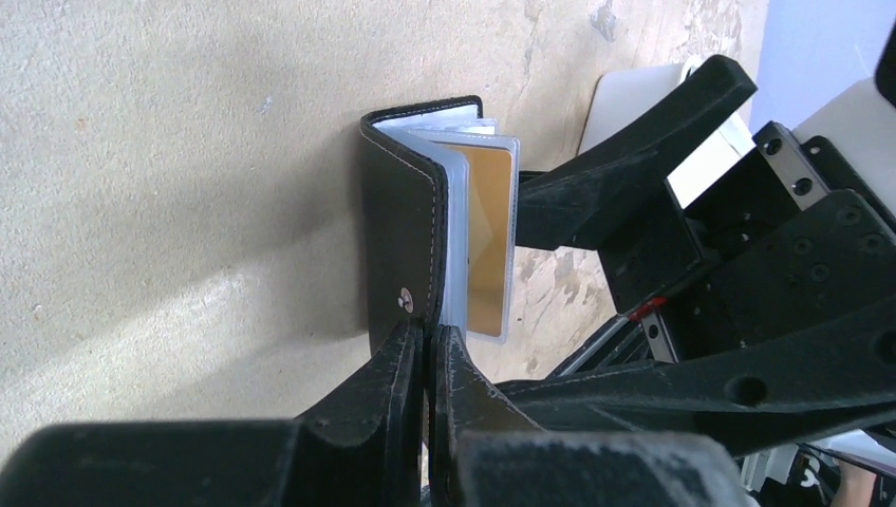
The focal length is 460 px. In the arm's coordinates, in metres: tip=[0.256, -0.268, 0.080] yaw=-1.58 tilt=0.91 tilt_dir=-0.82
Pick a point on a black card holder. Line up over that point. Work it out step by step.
Black card holder: pixel (403, 176)
Where the gripper would land: (324, 279)
Offset right in the picture ~ 0.004 m
Offset up in the picture ~ 0.048 m
Picture right, in the arm's axes = (cos(yaw), sin(yaw)) = (cos(-1.58), sin(-1.58)) = (-0.009, -1.000)
Picture up, in the arm's axes = (-sin(yaw), cos(yaw)) = (1.000, -0.009)
Move = offset right * picture right + offset up * picture up = 0.004 * (-0.009, -1.000) + 0.048 * (1.000, -0.009) = (0.048, -0.004) m
New position = tip + move = (0.256, -0.268) + (0.048, -0.004) = (0.304, -0.272) m
Distance to move = sqrt(0.048**2 + (-0.004)**2) = 0.048 m
Lined up to begin with (within 0.02 m)? 0.048 >= 0.02, so no
